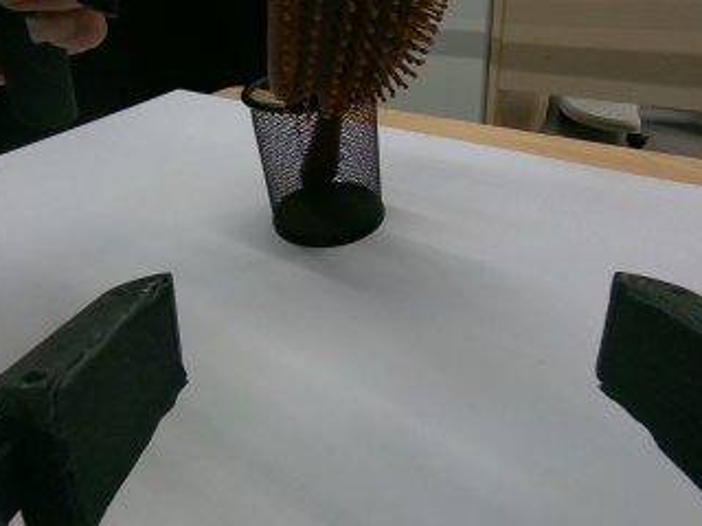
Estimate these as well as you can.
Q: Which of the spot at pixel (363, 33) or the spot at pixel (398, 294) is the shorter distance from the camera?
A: the spot at pixel (363, 33)
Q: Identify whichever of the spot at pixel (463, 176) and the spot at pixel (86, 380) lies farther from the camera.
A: the spot at pixel (463, 176)
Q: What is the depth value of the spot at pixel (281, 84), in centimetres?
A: roughly 22.6 centimetres
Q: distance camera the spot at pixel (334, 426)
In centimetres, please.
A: roughly 21.3 centimetres
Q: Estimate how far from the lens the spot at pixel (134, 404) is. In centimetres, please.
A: roughly 7.6 centimetres
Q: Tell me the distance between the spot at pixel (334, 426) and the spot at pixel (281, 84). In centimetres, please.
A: roughly 16.1 centimetres
